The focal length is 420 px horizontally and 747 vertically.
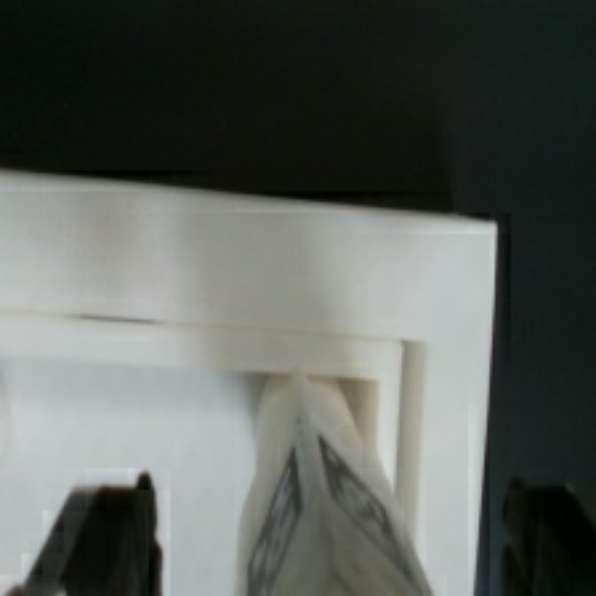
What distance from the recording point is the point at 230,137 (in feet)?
0.445

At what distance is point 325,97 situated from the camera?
5.41 inches

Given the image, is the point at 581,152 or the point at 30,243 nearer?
the point at 30,243

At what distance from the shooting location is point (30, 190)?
0.346ft

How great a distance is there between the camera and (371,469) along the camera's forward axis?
10.7 centimetres

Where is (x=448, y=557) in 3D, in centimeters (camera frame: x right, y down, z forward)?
(4.3, 4.4, 12.5)

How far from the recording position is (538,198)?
148 mm

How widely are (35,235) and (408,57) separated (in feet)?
0.371

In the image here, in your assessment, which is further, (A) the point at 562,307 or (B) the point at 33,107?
(A) the point at 562,307

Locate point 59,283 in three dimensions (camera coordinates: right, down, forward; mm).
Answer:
(-62, -1, 108)

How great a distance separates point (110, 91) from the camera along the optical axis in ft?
0.429

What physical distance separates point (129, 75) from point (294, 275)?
0.065 m

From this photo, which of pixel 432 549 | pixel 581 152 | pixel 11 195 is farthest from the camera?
pixel 581 152

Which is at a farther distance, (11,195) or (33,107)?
(33,107)

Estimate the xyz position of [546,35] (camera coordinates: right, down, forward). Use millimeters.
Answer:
(83, -49, 143)

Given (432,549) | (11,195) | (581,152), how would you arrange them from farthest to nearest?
(581,152), (432,549), (11,195)

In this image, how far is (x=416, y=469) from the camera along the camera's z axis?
12.3 cm

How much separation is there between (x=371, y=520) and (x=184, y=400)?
0.077 meters

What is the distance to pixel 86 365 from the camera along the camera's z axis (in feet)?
0.444

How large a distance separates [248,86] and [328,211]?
0.135 feet

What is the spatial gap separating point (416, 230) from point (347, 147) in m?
0.034

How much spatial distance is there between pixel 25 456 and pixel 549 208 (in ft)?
0.599

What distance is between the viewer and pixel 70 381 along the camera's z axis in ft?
0.444
